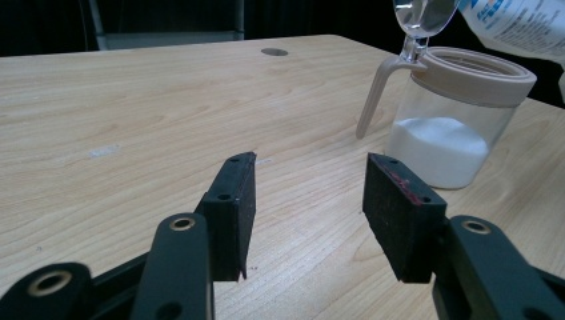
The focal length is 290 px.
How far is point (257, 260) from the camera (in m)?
0.16
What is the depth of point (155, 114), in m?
0.29
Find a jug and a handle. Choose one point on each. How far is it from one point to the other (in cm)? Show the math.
Jug: at (468, 87), depth ≈ 18.8 cm
Handle: at (393, 63), depth ≈ 20.7 cm
Offset across the image ≈ 4.7 cm
Depth offset = 20.7 − 18.8 = 1.9 cm
Distance = √(offset across the image² + depth offset²) = √(4.7² + 1.9²) = 5.1 cm
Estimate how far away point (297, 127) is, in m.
0.30
